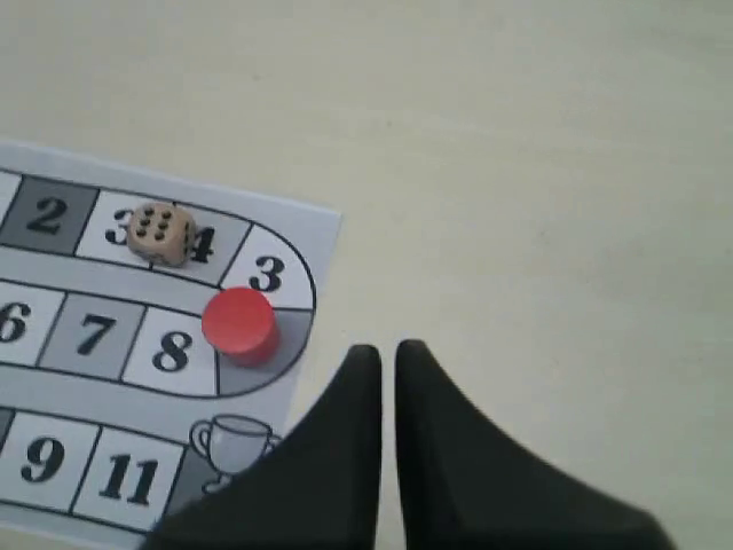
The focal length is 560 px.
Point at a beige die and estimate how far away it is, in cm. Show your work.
Position in the image: (162, 229)
Opposite edges: (129, 220), (192, 245)
Span in pixels = sqrt((192 - 129)^2 + (245 - 220)^2) = 68 px
Actual span ≈ 3.6 cm
Depth = focal length * actual span / span in pixels = 560 * 3.6 / 68 = 29.6 cm
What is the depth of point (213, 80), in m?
0.38
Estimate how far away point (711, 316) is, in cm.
35.3
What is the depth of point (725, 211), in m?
0.38
